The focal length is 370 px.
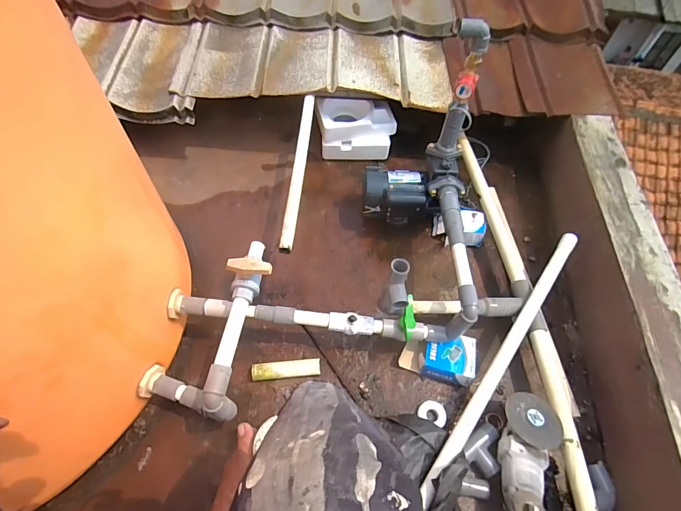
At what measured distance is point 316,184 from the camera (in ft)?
3.433

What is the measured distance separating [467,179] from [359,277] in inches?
17.14

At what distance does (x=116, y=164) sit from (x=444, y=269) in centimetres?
71.3

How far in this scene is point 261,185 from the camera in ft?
3.463

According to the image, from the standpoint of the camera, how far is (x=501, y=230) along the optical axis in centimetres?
87.2

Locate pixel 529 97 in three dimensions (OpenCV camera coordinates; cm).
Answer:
(52.4, -43.8, 101.3)

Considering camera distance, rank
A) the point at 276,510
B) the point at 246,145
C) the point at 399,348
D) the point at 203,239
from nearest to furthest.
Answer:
the point at 276,510 → the point at 399,348 → the point at 203,239 → the point at 246,145

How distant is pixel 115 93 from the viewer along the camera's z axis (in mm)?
969

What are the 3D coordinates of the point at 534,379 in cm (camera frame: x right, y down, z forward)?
(40.4, 25.9, 76.1)

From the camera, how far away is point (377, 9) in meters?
1.117

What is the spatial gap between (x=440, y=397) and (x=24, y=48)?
80.1 cm

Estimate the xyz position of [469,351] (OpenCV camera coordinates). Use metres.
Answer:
(0.259, 0.193, 0.737)

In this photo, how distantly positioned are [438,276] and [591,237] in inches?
13.34

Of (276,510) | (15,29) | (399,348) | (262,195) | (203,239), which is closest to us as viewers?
(276,510)

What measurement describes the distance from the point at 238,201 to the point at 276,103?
37.3 centimetres

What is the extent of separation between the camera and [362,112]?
106.4 centimetres

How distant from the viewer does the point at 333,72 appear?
3.249 feet

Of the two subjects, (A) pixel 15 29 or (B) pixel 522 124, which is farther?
(B) pixel 522 124

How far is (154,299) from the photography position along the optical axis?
62.7cm

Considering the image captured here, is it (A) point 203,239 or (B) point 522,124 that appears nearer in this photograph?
(A) point 203,239

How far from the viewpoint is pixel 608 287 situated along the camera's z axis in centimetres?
72.9

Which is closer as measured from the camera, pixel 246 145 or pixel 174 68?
pixel 174 68

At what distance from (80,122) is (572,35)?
51.35 inches
